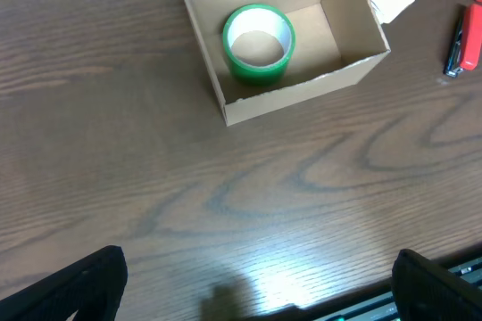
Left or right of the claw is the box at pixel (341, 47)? right
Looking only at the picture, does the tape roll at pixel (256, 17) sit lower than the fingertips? no
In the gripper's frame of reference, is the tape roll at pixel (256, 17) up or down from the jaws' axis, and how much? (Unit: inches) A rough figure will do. 3in up
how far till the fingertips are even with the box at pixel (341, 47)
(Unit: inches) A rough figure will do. approx. 14in
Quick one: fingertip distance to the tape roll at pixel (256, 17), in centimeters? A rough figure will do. approx. 36cm
